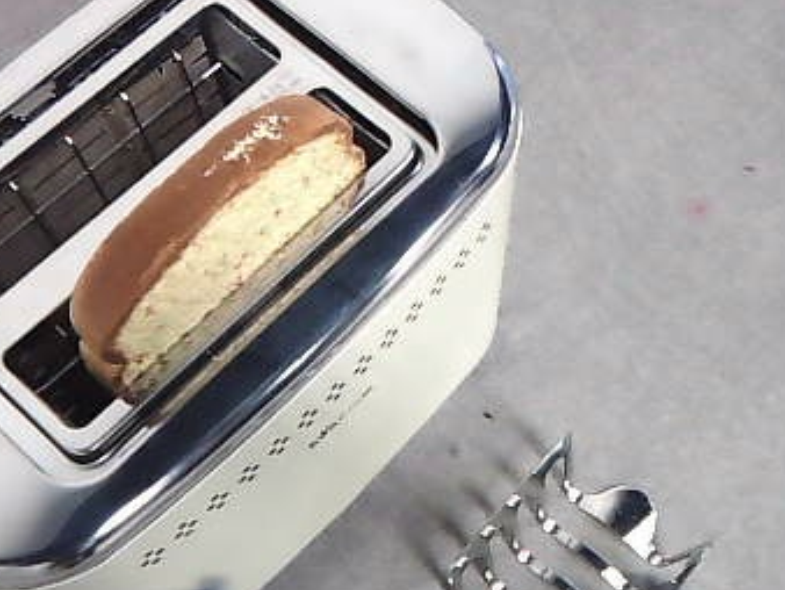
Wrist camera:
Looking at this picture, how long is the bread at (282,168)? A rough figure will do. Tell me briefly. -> Approximately 10 centimeters.
